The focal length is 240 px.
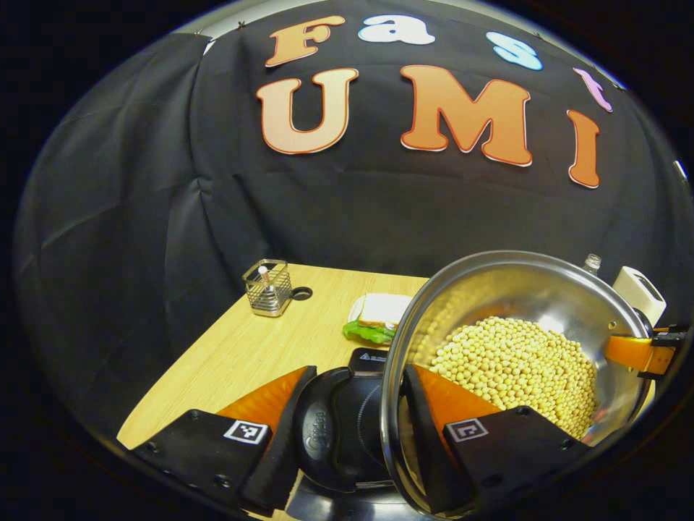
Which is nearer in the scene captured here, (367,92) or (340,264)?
(367,92)

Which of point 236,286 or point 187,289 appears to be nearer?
point 187,289

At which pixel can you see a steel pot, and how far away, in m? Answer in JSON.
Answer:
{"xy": [527, 289], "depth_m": 0.184}

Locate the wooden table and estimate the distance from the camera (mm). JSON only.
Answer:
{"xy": [238, 354], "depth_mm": 335}

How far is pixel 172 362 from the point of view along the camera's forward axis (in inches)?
19.98

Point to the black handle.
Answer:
(332,427)

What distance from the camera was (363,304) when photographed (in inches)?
18.04

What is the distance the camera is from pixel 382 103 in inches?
16.40

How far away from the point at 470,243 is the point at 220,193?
75.8 cm

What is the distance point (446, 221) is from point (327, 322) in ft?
1.328

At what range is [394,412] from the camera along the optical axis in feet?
0.282

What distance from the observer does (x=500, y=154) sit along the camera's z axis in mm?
399

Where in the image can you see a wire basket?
[267, 288]

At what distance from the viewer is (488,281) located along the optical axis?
18.3cm

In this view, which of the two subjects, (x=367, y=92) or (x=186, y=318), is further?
(x=186, y=318)

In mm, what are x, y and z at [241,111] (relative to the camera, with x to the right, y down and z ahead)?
(-323, -510, 490)

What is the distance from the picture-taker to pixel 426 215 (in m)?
0.552

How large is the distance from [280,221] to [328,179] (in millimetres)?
219

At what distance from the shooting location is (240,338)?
0.374 m

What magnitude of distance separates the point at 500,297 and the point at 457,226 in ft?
1.320

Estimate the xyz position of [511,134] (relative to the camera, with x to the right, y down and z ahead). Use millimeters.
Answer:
(389, -344, 357)

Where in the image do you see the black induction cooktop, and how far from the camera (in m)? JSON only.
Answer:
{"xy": [369, 356], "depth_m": 0.305}

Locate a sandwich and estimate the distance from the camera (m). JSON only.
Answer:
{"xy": [379, 315], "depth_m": 0.393}
